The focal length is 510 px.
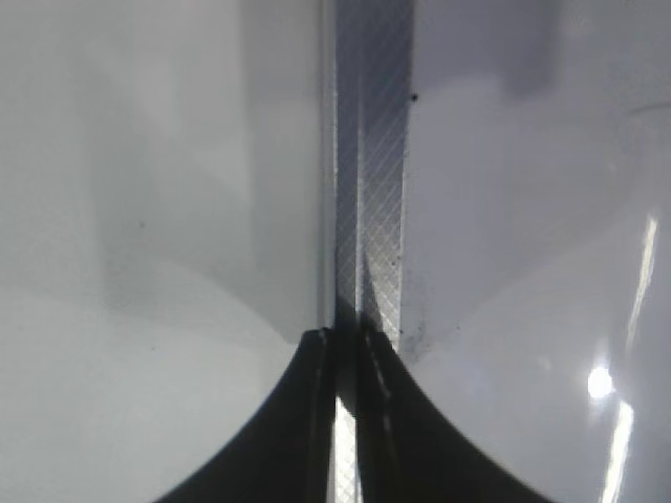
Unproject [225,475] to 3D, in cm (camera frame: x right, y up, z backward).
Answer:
(-1.4, -3.0, -6.6)

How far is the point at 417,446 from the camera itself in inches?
2.90

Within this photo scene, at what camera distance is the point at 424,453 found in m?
0.072

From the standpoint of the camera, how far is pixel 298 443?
0.076 metres

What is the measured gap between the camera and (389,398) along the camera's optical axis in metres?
0.087

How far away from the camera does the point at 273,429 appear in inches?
3.06

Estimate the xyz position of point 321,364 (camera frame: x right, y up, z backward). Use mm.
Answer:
(-3, -25, -100)

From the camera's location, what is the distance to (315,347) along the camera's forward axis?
105mm

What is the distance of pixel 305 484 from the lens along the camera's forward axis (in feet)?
0.208

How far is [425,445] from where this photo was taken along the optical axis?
74 millimetres

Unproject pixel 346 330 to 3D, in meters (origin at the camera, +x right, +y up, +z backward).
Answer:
(0.003, -0.023, -0.122)

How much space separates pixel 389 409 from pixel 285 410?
1.7 centimetres

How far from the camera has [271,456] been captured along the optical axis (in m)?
0.071
